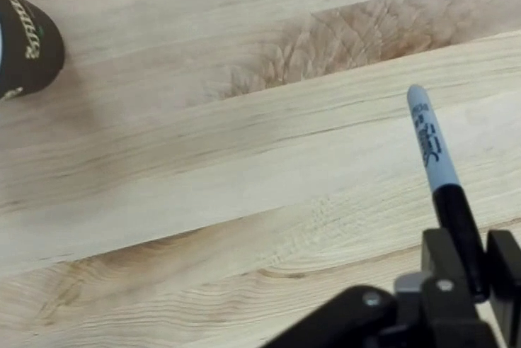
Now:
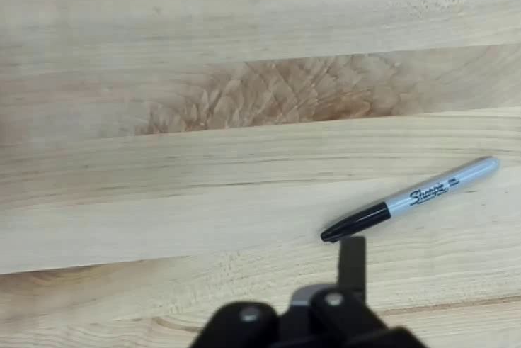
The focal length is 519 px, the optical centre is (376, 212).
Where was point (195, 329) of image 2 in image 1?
[298, 277]
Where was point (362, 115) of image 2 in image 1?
[425, 49]
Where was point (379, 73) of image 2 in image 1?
[435, 5]
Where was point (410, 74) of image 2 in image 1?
[463, 2]
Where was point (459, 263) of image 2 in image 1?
out of view
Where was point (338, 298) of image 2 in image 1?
on the gripper
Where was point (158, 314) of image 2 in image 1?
[262, 266]
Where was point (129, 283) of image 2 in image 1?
[233, 240]
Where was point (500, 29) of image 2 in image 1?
out of view
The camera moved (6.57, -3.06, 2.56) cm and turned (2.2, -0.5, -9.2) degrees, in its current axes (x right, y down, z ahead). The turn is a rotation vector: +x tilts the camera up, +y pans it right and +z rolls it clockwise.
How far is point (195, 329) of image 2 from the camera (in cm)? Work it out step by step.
In image 1: (298, 277)
Lens distortion: small
With the camera's turn undone = (298, 277) rotated by (-2.2, 0.5, 9.2) degrees = (291, 284)
Parallax in x = 291 - 195 = 96 px
Pixels from centre = 291 - 376 = -85 px
Depth = (focal length × move right - pixels from centre × move ahead) / parallax = (519 × 6.57 - (-85) × 2.56) / 96 = (3409.83 - (-217.6)) / 96 = 3627.43 / 96 = 37.8 cm
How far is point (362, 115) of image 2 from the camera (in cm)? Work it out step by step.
In image 1: (425, 49)
Lens distortion: small
With the camera's turn undone = (425, 49) rotated by (-2.2, 0.5, 9.2) degrees = (453, 81)
Parallax in x = 453 - 362 = 91 px
Pixels from centre = 453 - 376 = 77 px
Depth = (focal length × move right - pixels from centre × move ahead) / parallax = (519 × 6.57 - 77 × 2.56) / 91 = (3409.83 - 197.12) / 91 = 3212.71 / 91 = 35.3 cm
